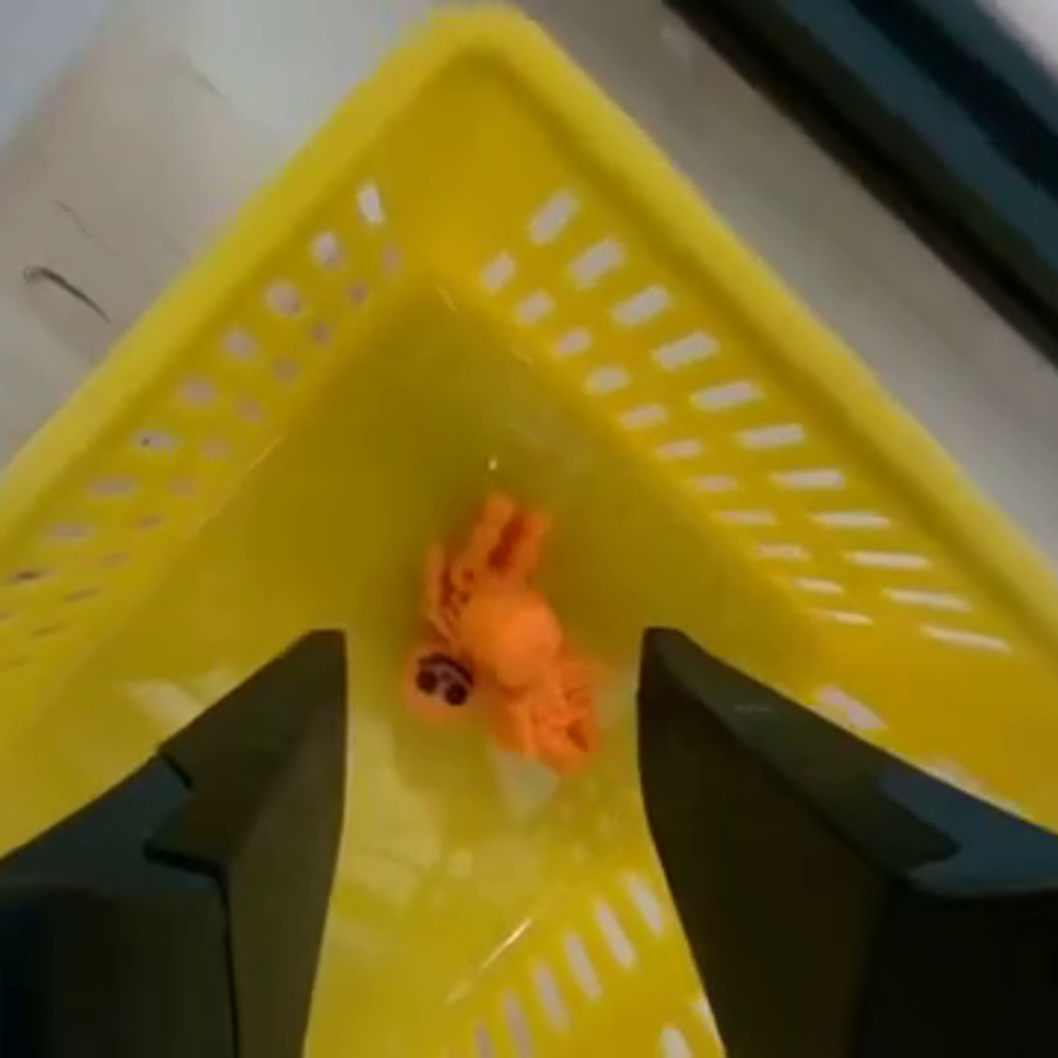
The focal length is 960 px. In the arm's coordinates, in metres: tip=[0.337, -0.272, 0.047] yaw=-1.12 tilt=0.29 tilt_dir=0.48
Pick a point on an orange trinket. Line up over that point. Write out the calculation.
Orange trinket: at (498, 650)
Going straight down, the gripper lands at: (498, 643)
Gap right in the image ≈ -0.001 m
Gap up in the image ≈ -0.002 m
Image right, in the arm's axes = (cos(yaw), sin(yaw)) = (cos(-1.12), sin(-1.12)) = (0.436, -0.900)
Image up, in the arm's axes = (-sin(yaw), cos(yaw)) = (0.900, 0.436)
Move = gap right × image right + gap up × image up = -0.001 × (0.436, -0.900) + (-0.002) × (0.900, 0.436) = (-0.002, 0.000) m
Goal = tip + move = (0.337, -0.272) + (-0.002, 0.000) = (0.335, -0.272) m
Distance to move = √((-0.002)² + 0.000²) = 0.002 m
Lined up to begin with (within 0.02 m)? 0.002 < 0.02, so yes
